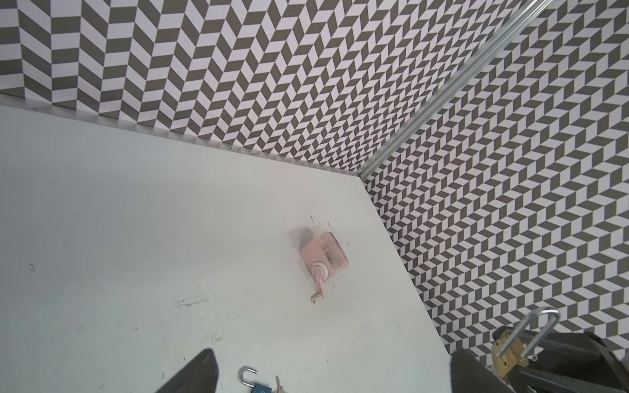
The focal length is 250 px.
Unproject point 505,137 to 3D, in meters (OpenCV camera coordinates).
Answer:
(0.491, -0.142, 0.629)

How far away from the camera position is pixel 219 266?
39.5 cm

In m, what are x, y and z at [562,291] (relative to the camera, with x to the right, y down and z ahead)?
(0.577, 0.205, 0.528)

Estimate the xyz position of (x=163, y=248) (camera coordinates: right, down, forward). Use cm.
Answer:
(-21.2, 7.2, 36.3)

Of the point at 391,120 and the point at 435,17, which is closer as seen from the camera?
the point at 435,17

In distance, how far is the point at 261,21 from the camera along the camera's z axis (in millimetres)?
421

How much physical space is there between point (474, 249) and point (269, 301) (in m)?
0.578

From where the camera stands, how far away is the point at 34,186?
322 millimetres

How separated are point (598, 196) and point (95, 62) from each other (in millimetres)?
929

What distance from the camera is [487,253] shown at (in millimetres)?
641

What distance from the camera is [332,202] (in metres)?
0.682

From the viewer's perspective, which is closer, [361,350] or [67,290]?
[67,290]

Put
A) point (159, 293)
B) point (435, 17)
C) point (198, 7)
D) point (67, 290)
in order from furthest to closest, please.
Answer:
point (435, 17), point (198, 7), point (159, 293), point (67, 290)

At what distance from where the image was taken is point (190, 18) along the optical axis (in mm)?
384

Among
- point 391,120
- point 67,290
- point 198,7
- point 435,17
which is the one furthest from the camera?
point 391,120

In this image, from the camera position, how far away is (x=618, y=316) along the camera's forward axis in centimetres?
46.2

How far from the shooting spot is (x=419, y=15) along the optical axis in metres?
0.517

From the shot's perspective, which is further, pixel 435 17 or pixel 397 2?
pixel 435 17

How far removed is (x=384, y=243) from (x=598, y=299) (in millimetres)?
480

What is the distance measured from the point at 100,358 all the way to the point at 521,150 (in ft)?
2.811

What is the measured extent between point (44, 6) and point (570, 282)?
982 millimetres

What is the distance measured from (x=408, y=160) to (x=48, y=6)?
78.2 cm

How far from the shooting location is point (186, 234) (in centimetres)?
39.4
